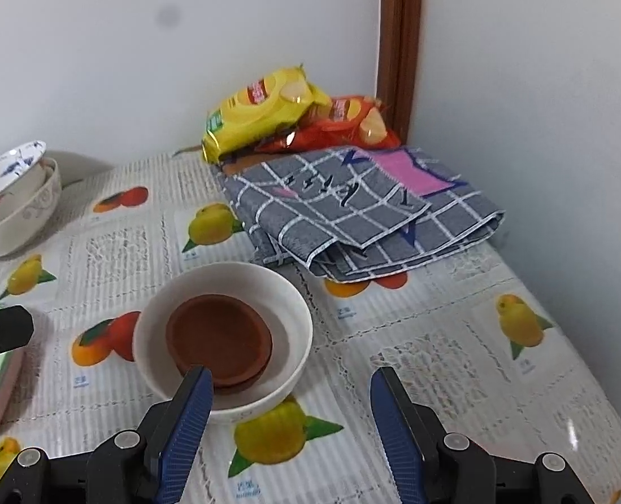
Question: what is distance of pixel (400, 204) to the camera
(A) 4.5 centimetres
(B) 9.1 centimetres
(C) 18.5 centimetres
(D) 37.5 centimetres
Answer: D

Question: How far does the camera sit from pixel (253, 395)?
(A) 44.2 centimetres
(B) 5.0 centimetres
(C) 21.4 centimetres
(D) 10.3 centimetres
Answer: C

Question: i need the depth for pixel (341, 138)
(A) 30.0 centimetres
(B) 46.2 centimetres
Answer: B

